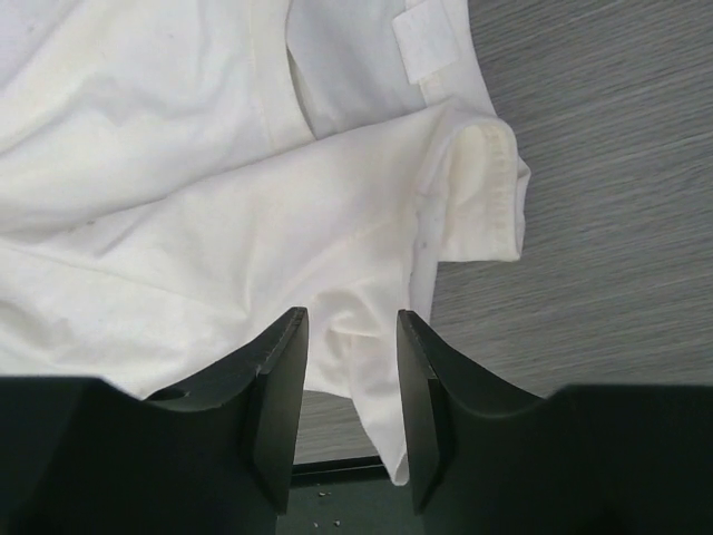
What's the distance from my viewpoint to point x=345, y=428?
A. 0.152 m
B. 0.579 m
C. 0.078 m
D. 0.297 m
D. 0.297 m
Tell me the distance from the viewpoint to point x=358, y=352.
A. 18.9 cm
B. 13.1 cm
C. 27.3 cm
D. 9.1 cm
C. 27.3 cm
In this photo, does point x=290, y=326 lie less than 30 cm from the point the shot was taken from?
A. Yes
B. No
A. Yes
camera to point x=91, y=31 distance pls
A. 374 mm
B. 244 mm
B. 244 mm
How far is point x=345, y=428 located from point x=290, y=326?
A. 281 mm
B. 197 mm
B. 197 mm
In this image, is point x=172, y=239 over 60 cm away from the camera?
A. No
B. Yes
A. No
